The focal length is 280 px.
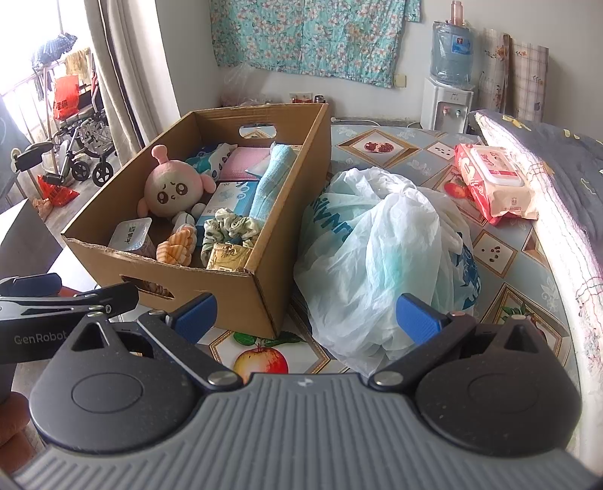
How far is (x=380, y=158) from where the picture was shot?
21.92 inches

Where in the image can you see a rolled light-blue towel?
(269, 181)

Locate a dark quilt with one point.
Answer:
[565, 158]

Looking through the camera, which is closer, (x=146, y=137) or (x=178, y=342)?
(x=178, y=342)

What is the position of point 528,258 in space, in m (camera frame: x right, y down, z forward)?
(0.328, 0.042, 0.316)

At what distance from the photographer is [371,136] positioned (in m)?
0.627

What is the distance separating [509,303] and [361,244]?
221 mm

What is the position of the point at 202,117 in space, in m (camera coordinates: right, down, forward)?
(-0.208, -0.227, 0.518)

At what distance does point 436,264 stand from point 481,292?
13.9cm

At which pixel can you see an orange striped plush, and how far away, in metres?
(176, 248), 0.325 metres

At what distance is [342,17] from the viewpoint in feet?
4.529

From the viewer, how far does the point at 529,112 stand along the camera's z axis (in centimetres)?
125.8

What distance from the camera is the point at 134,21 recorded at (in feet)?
3.379

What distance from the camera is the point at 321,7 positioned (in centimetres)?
135.8

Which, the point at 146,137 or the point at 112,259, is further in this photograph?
the point at 146,137

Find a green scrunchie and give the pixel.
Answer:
(226, 228)

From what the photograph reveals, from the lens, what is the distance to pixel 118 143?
4.920ft

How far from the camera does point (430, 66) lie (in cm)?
141.1

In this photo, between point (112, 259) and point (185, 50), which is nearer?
point (112, 259)

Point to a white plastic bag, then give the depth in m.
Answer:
(380, 253), 0.221 m

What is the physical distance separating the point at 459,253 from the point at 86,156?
7.693 feet

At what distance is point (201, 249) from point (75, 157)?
195.0cm

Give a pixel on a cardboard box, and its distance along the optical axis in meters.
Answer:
[297, 176], 0.291 meters
